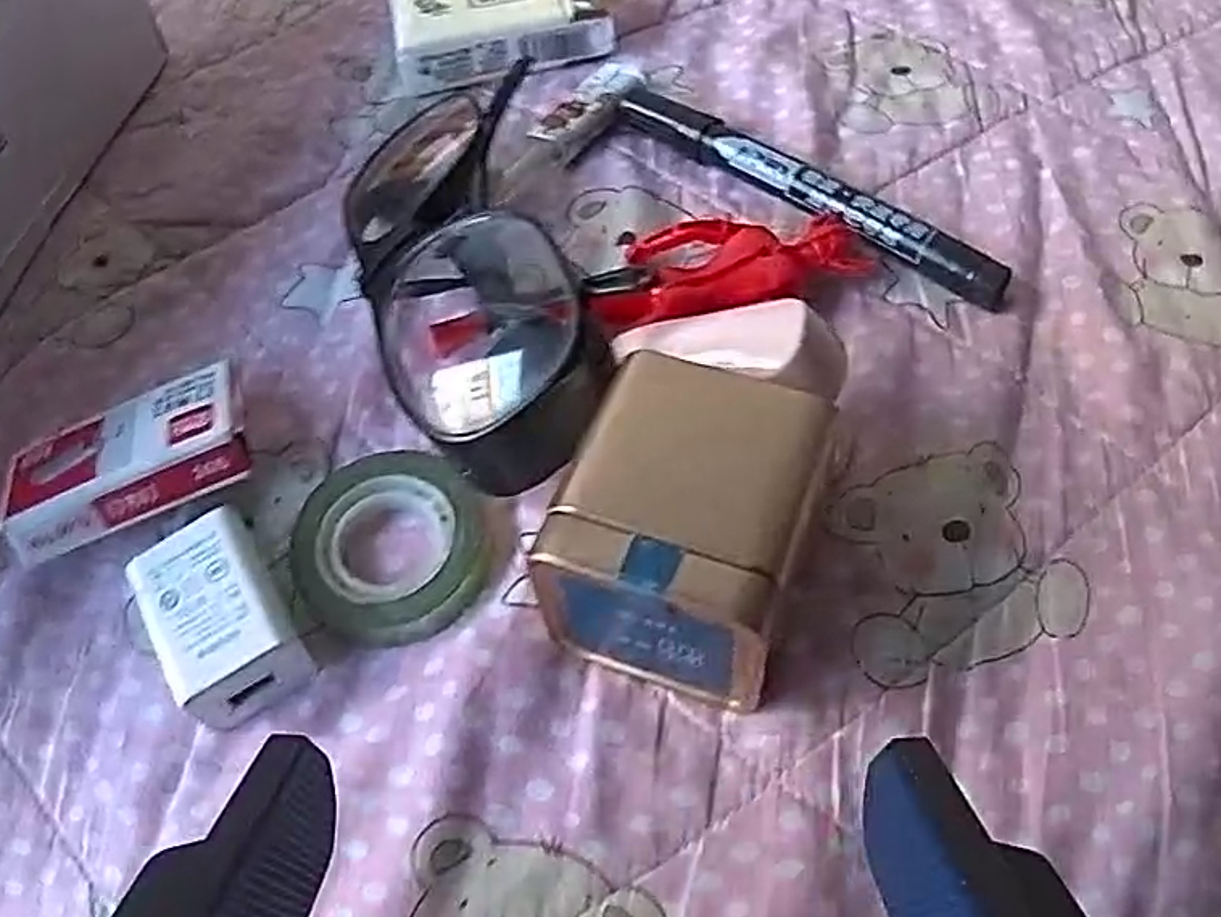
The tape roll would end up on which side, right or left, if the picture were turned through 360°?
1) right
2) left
2

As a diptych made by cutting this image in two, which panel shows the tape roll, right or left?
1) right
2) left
2

